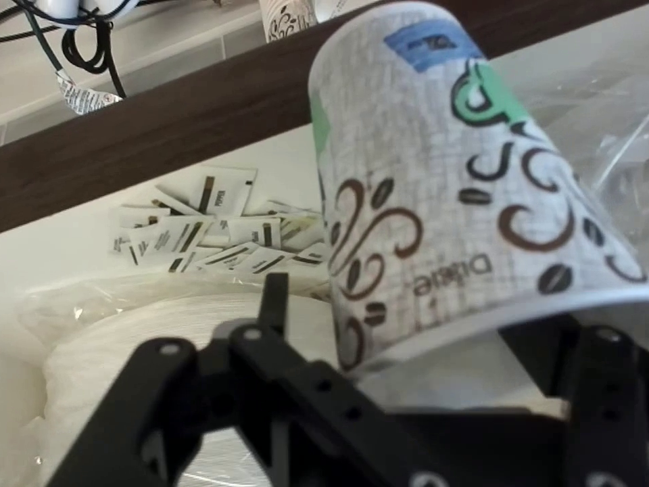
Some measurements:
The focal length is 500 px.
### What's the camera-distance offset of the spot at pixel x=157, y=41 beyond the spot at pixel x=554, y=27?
About 23.2 in.

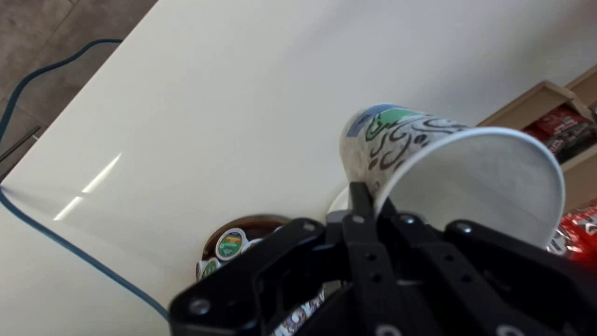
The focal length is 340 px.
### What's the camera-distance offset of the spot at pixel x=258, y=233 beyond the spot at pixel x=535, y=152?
About 13.6 in.

